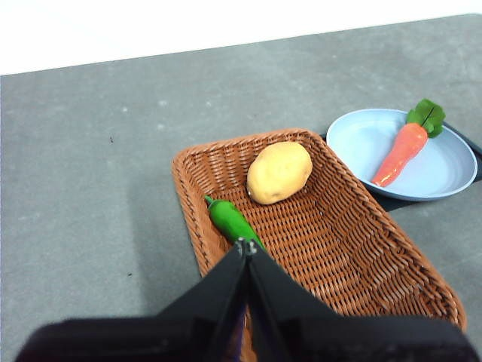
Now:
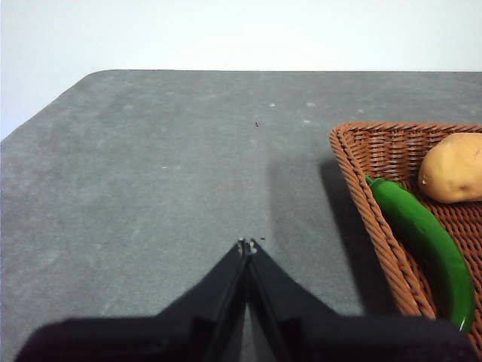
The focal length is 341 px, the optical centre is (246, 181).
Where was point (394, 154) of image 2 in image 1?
[230, 166]
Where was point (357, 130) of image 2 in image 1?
[195, 154]
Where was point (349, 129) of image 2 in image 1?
[188, 155]
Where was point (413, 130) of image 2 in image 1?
[240, 144]
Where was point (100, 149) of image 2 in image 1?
out of view
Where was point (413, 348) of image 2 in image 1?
on the gripper
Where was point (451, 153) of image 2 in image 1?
[263, 171]
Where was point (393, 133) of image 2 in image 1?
[225, 150]
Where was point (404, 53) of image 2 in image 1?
[243, 26]
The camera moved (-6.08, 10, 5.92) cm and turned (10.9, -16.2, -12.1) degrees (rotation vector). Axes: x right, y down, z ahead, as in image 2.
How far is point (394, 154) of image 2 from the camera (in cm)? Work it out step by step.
In image 1: (230, 166)
Lens distortion: small
Corrected for the turn = (230, 166) rotated by (-10.9, 16.2, 12.1) degrees = (324, 239)
Parallax in y = 239 − 154 = 85 px
Pixels from centre = 239 − 181 = 58 px
Depth = (focal length × move down − pixels from centre × move ahead) ÷ parallax = (341 × 10 − 58 × 5.92) ÷ 85 = (3410 − 343.36) ÷ 85 = 3066.64 ÷ 85 = 36.1 cm
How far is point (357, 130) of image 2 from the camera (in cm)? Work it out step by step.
In image 1: (195, 154)
Lens distortion: small
Corrected for the turn = (195, 154) rotated by (-10.9, 16.2, 12.1) degrees = (292, 219)
Parallax in y = 219 − 130 = 89 px
Pixels from centre = 219 − 181 = 38 px
Depth = (focal length × move down − pixels from centre × move ahead) ÷ parallax = (341 × 10 − 38 × 5.92) ÷ 89 = (3410 − 224.96) ÷ 89 = 3185.04 ÷ 89 = 35.8 cm
